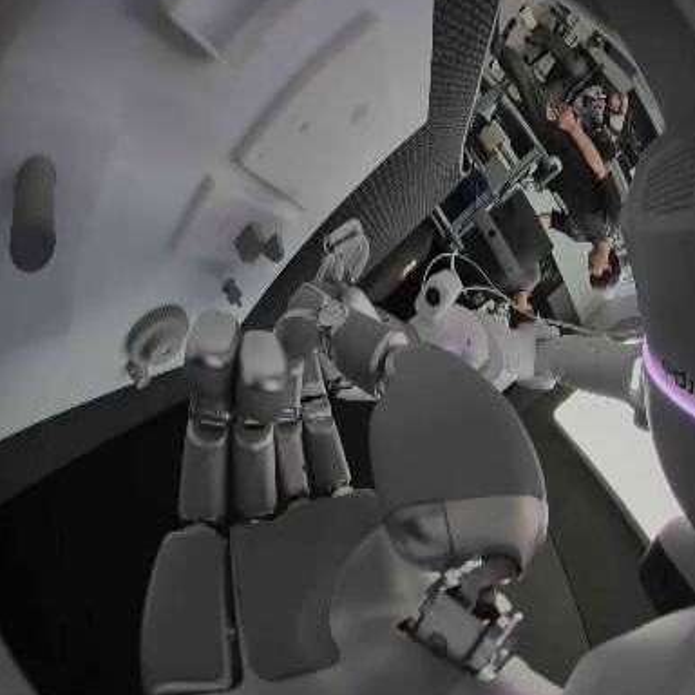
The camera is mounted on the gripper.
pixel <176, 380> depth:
301 mm
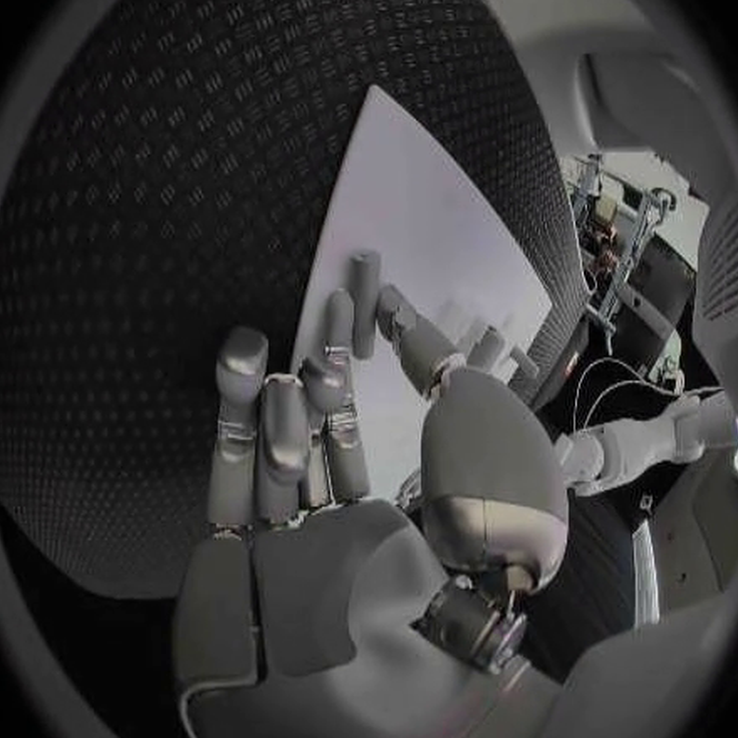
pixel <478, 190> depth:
130 mm
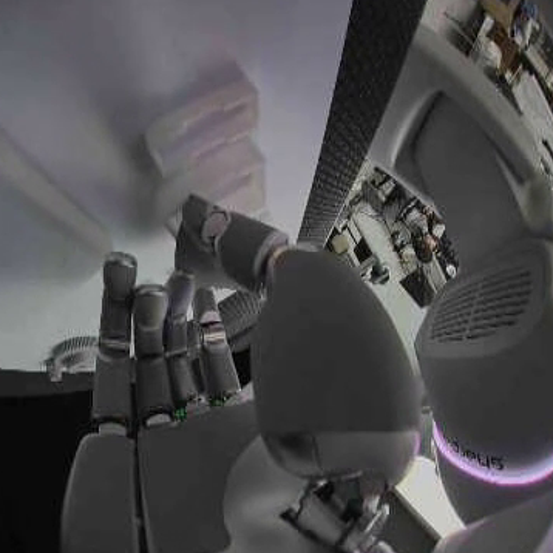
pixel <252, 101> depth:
86 mm
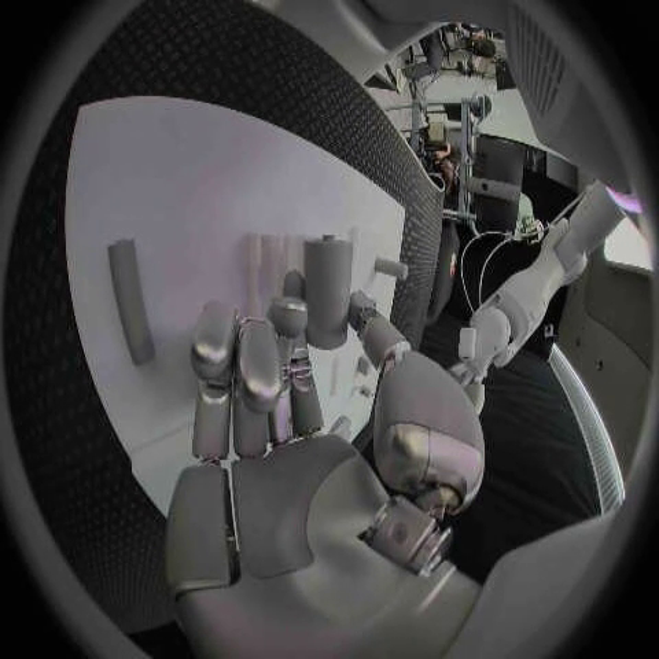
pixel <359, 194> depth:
179 mm
